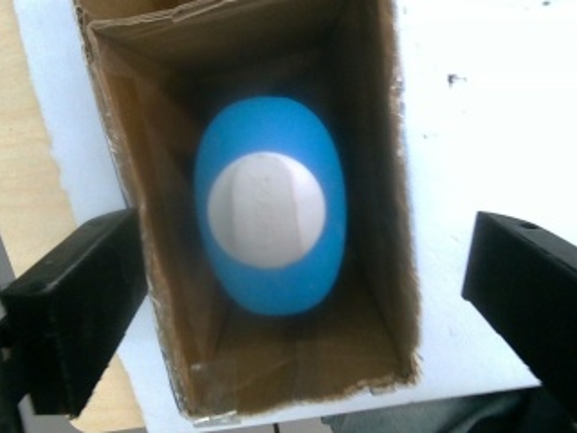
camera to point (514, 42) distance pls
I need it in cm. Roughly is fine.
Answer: 28 centimetres
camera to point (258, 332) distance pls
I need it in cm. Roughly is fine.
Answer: 21 centimetres
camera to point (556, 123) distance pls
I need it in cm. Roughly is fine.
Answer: 29 centimetres
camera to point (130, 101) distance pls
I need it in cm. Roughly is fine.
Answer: 15 centimetres
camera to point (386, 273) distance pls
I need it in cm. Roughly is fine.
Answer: 17 centimetres
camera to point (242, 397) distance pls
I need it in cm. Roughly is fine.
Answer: 16 centimetres
